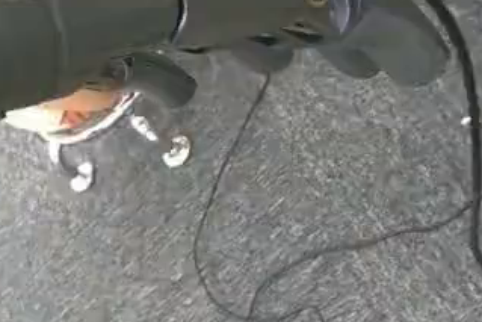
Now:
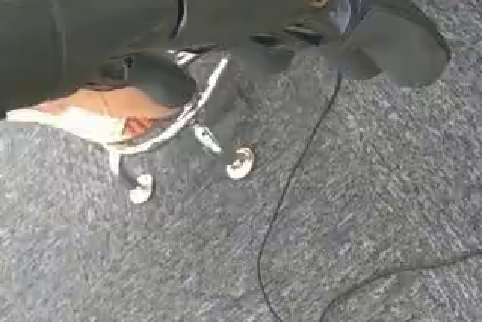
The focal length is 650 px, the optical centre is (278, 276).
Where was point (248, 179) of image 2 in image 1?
[185, 166]
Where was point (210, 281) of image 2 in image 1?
[150, 266]
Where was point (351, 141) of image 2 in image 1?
[281, 129]
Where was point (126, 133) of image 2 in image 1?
[64, 123]
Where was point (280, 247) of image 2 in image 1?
[215, 231]
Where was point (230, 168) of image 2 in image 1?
[167, 156]
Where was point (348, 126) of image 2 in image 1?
[278, 115]
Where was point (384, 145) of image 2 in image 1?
[312, 133]
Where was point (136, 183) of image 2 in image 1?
[76, 172]
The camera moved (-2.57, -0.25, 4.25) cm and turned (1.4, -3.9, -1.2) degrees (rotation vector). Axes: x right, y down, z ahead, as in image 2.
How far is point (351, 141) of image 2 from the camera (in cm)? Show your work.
In image 1: (281, 129)
Lens distortion: small
Corrected for the turn = (281, 129) rotated by (-1.4, 3.9, 1.2) degrees = (328, 146)
Disparity in x = 328 - 351 = -23 px
Pixels from centre = 328 - 278 = 50 px
Depth = (focal length * move right - pixels from centre * move ahead) / disparity = (650 * (-2.57) - 50 * 4.25) / (-23) = (-1670.5 - 212.5) / (-23) = -1883 / (-23) = 81.9 cm
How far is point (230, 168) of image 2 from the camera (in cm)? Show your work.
In image 1: (167, 156)
Lens distortion: small
Corrected for the turn = (167, 156) rotated by (-1.4, 3.9, 1.2) degrees = (215, 172)
Disparity in x = 215 - 230 = -15 px
Pixels from centre = 215 - 278 = -63 px
Depth = (focal length * move right - pixels from centre * move ahead) / disparity = (650 * (-2.57) - (-63) * 4.25) / (-15) = (-1670.5 - (-267.75)) / (-15) = -1402.75 / (-15) = 93.5 cm
